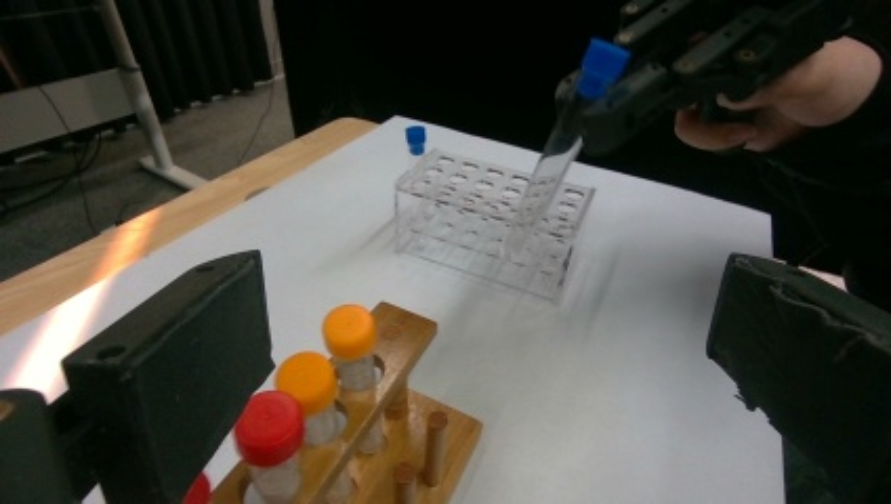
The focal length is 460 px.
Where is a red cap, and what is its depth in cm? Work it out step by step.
Position in the image: (270, 423)
Opposite edges: (268, 391), (268, 465)
Span in pixels = 465 - 391 = 74 px
Actual span ~ 2.2 cm
Distance from the camera = focal length * actual span / span in pixels = 460 * 2.2 / 74 = 13.7 cm
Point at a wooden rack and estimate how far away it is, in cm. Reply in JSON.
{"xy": [406, 341], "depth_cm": 22.9}
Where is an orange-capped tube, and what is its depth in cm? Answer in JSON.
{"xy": [305, 372], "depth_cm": 16.2}
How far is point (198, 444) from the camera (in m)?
0.07
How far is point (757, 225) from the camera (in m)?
0.49
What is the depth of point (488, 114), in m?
1.15
